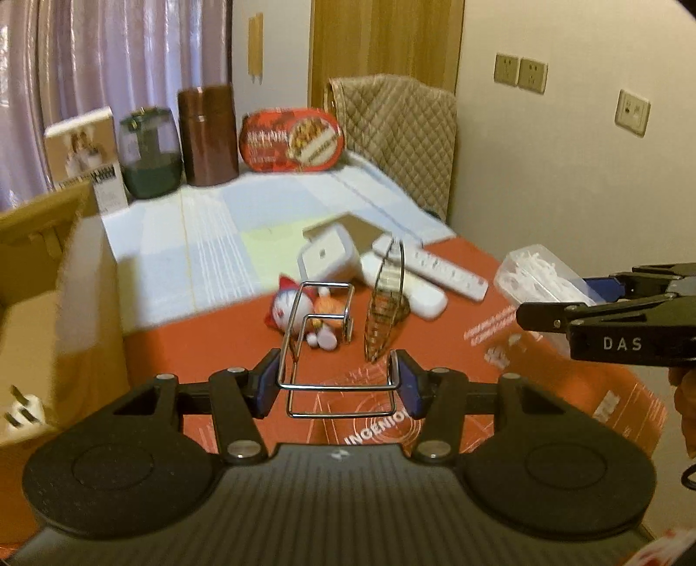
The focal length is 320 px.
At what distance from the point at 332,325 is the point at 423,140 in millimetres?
715

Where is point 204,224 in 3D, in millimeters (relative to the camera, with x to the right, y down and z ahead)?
(-203, -77, 452)

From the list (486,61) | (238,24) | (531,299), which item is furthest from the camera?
(238,24)

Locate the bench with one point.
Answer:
(566,391)

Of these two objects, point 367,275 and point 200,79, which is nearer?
point 367,275

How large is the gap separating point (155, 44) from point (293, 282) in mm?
1354

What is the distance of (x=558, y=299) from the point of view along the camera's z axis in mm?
191

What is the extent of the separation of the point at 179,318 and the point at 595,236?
0.88 meters

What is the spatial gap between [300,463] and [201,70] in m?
1.55

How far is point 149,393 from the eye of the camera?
80 millimetres

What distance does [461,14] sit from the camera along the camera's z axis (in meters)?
0.69

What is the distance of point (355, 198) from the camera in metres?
0.54

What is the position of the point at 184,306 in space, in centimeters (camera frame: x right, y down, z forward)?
(-16.5, 3.2, 31.6)

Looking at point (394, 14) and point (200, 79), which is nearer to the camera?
point (394, 14)

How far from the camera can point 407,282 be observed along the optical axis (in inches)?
13.45

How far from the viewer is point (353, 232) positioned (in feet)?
1.42

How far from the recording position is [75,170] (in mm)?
387

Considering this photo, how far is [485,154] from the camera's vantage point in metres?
0.86
